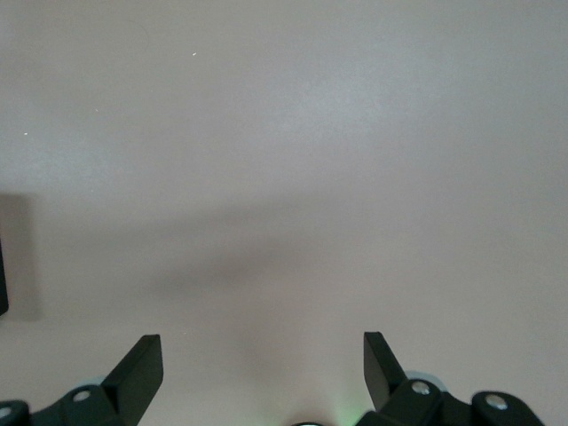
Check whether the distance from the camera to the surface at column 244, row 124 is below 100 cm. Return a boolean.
True
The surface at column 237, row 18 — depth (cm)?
Approximately 56.4 cm.
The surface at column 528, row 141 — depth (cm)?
Approximately 58.5 cm.
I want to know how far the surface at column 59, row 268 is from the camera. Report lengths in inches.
Approximately 26.0 in.
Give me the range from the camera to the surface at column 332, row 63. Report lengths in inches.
Approximately 22.5 in.
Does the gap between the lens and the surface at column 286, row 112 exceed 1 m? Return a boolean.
False
